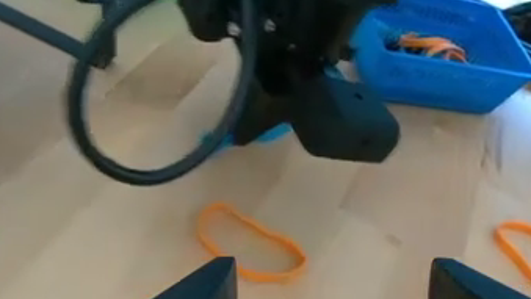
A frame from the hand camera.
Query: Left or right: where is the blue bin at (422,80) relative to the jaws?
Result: Right, no doubt.
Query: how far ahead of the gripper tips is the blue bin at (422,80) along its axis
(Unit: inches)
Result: I'd say 13.2 inches.
